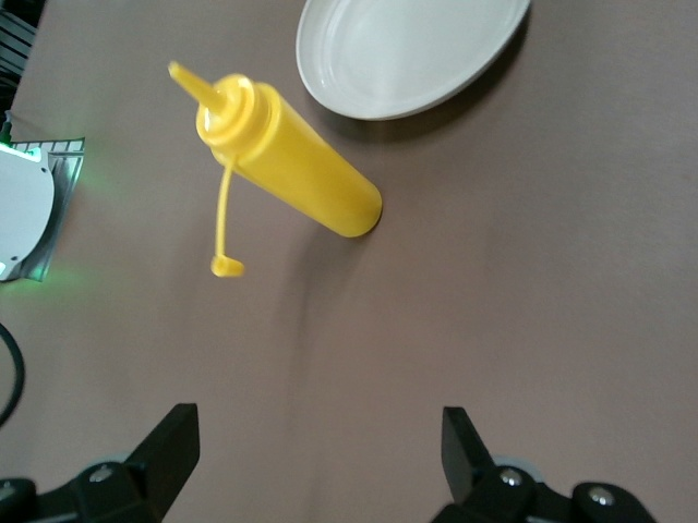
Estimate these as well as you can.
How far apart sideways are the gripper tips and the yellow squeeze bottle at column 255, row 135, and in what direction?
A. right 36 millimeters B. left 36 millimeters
B
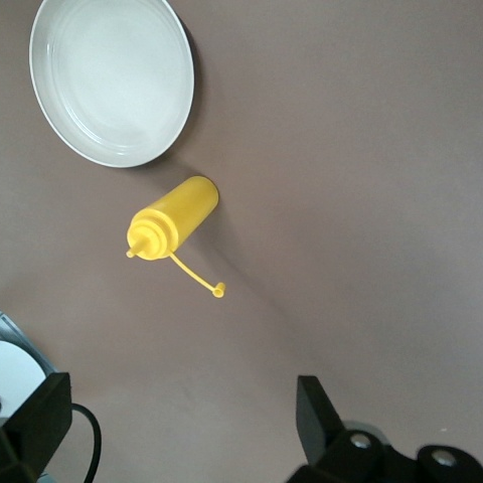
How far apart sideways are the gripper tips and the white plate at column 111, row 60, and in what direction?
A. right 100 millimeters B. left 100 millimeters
B
